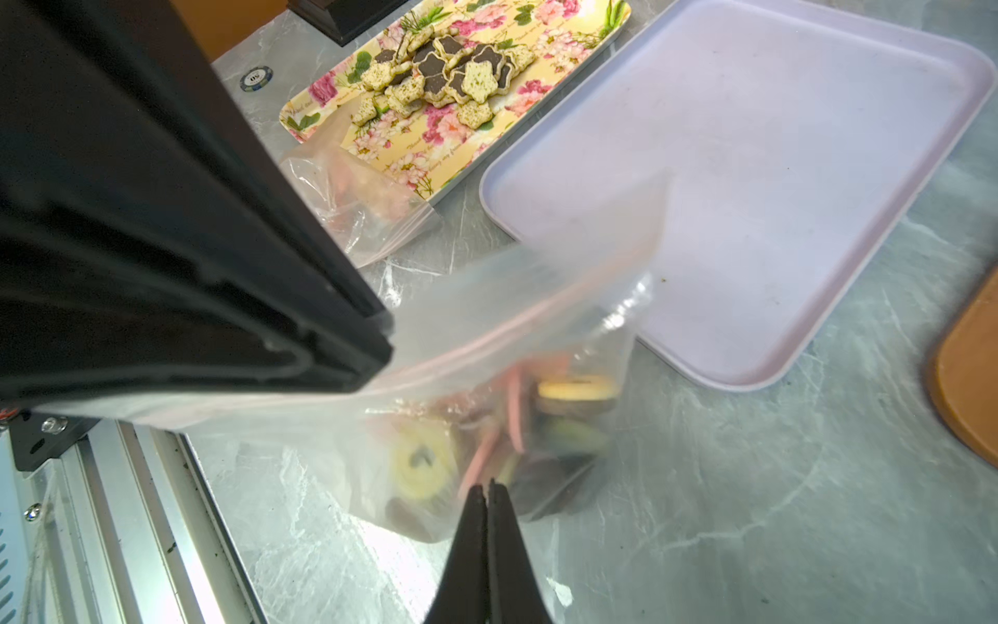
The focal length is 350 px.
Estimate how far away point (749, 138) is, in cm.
25.3
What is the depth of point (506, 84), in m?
0.31
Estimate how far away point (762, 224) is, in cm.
22.4
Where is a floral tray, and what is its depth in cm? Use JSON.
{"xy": [424, 148], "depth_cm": 30.6}
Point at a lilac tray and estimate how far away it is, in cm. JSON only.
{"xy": [798, 111], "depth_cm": 25.5}
